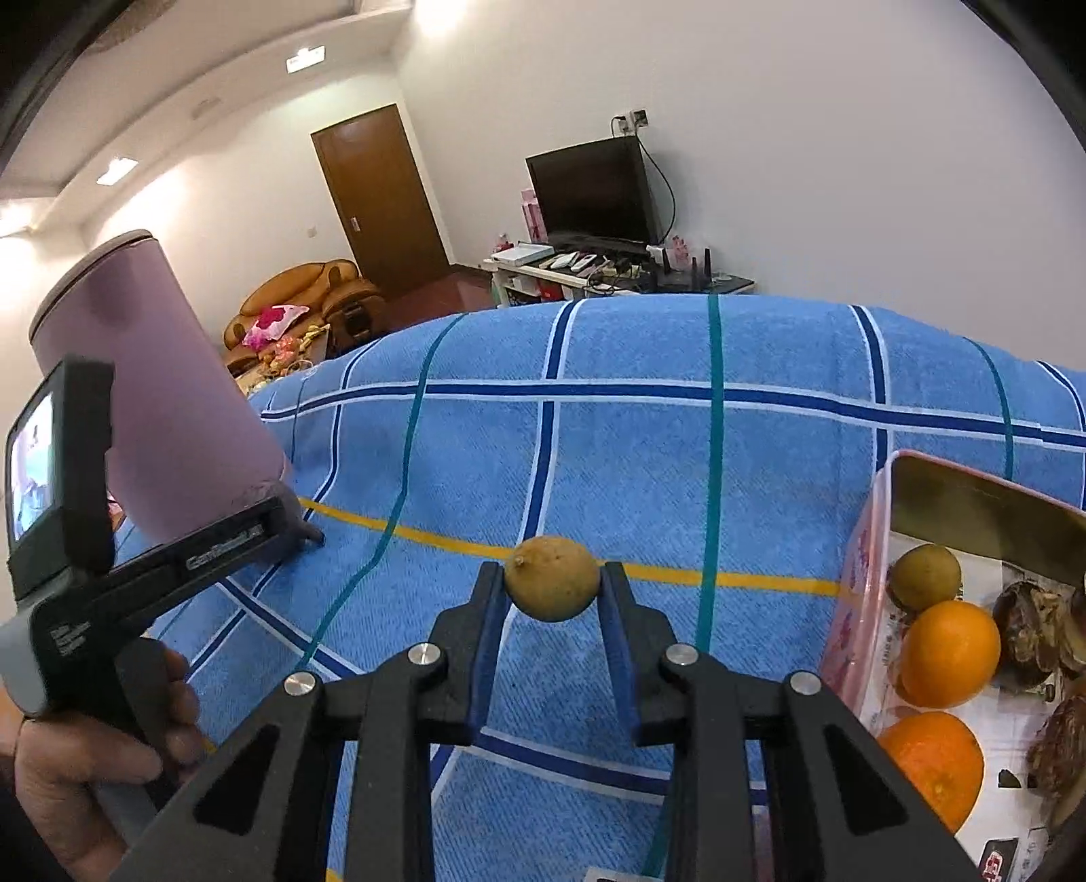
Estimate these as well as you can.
- point-to-point distance the small yellow-green citrus fruit at [554, 579]–the dark television at [591, 190]: 1.79 metres
- closer to viewer the small yellow-green citrus fruit vs the brown door: the small yellow-green citrus fruit
- the small yellow-green citrus fruit width across: 0.03 metres
- depth of the dark television: 1.45 metres
- distance from camera to the blue checked towel: 0.18 metres
- the tan leather sofa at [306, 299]–the blue checked towel at [645, 462] distance: 3.71 metres
